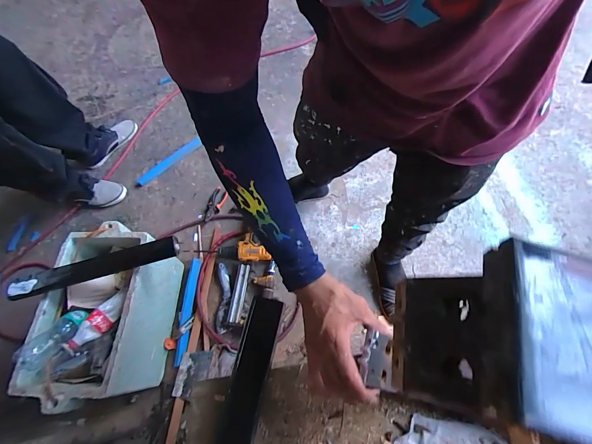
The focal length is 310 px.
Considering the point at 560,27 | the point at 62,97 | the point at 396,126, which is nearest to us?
the point at 560,27

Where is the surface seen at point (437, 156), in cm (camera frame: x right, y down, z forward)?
(24.1, -11.1, 52.2)

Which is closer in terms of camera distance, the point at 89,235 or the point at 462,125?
the point at 462,125

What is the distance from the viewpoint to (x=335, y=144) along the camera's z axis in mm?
642

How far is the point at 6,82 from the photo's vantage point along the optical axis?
0.85 m

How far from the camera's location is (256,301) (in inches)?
19.48

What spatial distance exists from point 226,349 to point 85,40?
1.77 m

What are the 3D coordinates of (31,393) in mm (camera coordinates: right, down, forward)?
(-609, 394, 744)

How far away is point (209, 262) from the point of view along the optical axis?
1.11m

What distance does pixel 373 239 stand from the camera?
1150mm

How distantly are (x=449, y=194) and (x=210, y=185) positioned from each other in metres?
0.91

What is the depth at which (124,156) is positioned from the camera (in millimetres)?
1308

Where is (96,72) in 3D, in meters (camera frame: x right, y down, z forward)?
(-0.959, -0.724, 1.516)

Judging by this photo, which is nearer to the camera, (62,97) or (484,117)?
(484,117)

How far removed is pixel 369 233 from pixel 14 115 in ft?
3.66

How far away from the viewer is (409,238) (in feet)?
2.85

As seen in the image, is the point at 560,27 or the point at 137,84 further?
the point at 137,84

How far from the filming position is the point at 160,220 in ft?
3.94

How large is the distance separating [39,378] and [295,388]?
0.73m

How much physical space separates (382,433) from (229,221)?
2.859 ft

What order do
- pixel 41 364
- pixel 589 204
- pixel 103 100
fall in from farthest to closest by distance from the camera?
1. pixel 103 100
2. pixel 589 204
3. pixel 41 364

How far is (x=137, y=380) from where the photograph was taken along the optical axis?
868mm

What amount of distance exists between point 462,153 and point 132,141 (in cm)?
129.5
